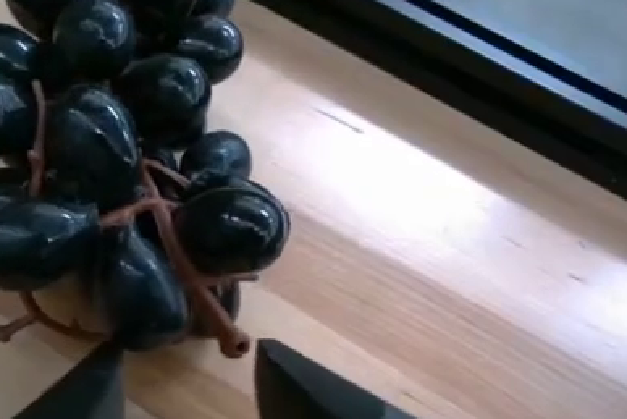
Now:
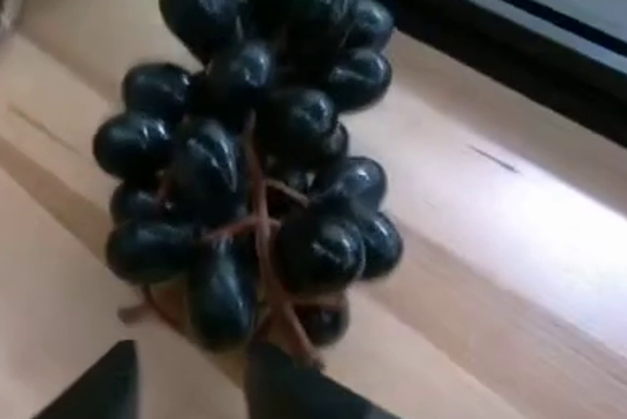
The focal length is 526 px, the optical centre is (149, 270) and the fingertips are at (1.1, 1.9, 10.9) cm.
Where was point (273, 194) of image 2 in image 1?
[154, 174]
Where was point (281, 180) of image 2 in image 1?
[156, 159]
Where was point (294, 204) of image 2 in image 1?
[172, 185]
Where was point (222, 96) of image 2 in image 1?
[72, 63]
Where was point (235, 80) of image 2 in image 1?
[88, 39]
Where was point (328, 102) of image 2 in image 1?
[199, 70]
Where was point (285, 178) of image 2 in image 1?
[157, 157]
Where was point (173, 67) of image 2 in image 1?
[7, 29]
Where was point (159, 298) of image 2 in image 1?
[45, 304]
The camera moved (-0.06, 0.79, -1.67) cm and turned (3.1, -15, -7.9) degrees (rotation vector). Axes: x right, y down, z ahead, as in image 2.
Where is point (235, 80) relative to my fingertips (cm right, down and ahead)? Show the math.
Same point in image 1: (88, 39)
Lens distortion: too large to triangulate
Depth by eye ≈ 12.0 cm
Right of the camera = (x − centre x) × depth / focal length = (235 − 149) × 12.0 / 526 = 2.0 cm
Down from the camera = (y − centre y) × depth / focal length = (80 − 270) × 12.0 / 526 = -4.3 cm
From the fingertips = (right, down, depth) − fingertips = (2.0, -4.3, 12.0) − (1.1, 1.9, 10.9) = (0.9, -6.2, 1.1) cm
Between the fingers? no
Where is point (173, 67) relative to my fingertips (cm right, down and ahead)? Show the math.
Same point in image 1: (7, 29)
Lens distortion: small
With the camera's turn undone = (7, 29) rotated by (-3.1, 15, 7.9) degrees = (180, 61)
Disparity in x = 180 − 173 = 7 px, too small to triangulate
Depth by eye ≈ 13.3 cm
Right of the camera = (x − centre x) × depth / focal length = (173 − 149) × 13.3 / 526 = 0.6 cm
Down from the camera = (y − centre y) × depth / focal length = (67 − 270) × 13.3 / 526 = -5.1 cm
From the fingertips = (right, down, depth) − fingertips = (0.6, -5.1, 13.3) − (1.1, 1.9, 10.9) = (-0.5, -7.0, 2.4) cm
Between the fingers? no
